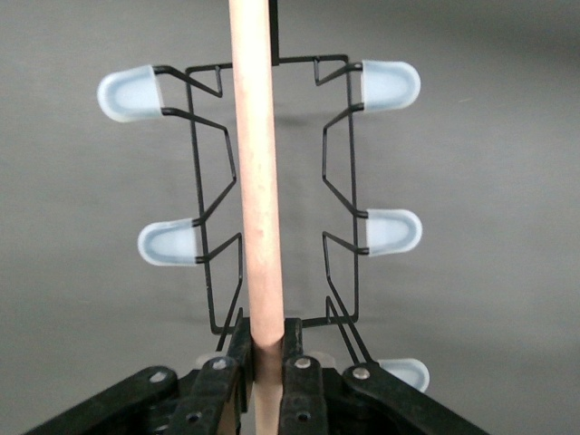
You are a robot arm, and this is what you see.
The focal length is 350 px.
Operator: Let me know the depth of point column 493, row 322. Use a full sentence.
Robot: Point column 493, row 322 has a depth from the camera of 41.3 centimeters.
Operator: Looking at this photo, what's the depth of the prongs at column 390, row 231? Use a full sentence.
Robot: The image puts the prongs at column 390, row 231 at a depth of 15.7 centimeters.
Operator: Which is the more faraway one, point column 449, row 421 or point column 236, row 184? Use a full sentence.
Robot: Of point column 449, row 421 and point column 236, row 184, the more distant from the viewpoint is point column 236, row 184.
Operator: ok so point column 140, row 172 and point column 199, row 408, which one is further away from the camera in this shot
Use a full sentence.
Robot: Between point column 140, row 172 and point column 199, row 408, the one lying at greater depth is point column 140, row 172.
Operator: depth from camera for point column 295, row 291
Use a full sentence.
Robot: In camera coordinates, point column 295, row 291 has a depth of 39.8 centimeters.
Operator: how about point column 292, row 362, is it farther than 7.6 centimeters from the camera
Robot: yes
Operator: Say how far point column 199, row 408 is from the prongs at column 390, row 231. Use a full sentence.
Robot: Measured in 3D, the distance from point column 199, row 408 to the prongs at column 390, row 231 is 10.5 centimeters.
